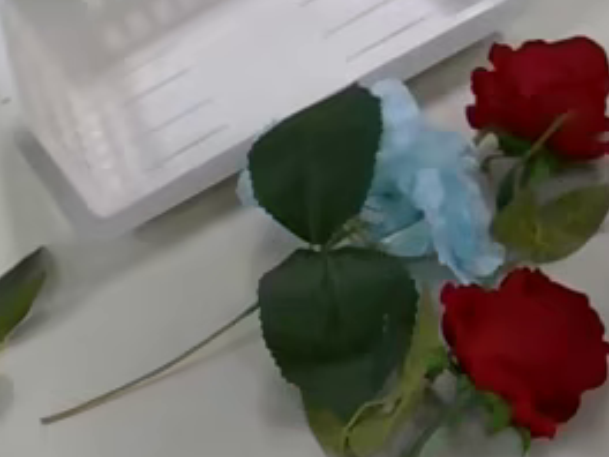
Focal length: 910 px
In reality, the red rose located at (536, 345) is 72mm wide.
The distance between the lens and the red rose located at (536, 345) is 415mm.
